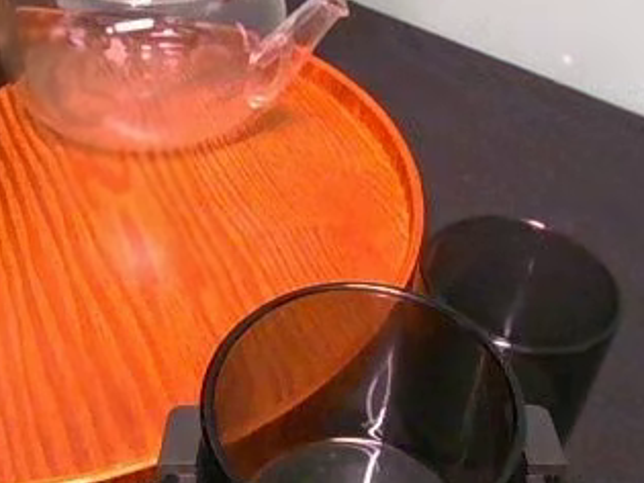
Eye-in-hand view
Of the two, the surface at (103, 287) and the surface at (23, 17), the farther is the surface at (23, 17).
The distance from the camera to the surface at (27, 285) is 12.3 in.
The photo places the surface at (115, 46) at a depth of 13.9 in.
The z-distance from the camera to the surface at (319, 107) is 17.1 in.
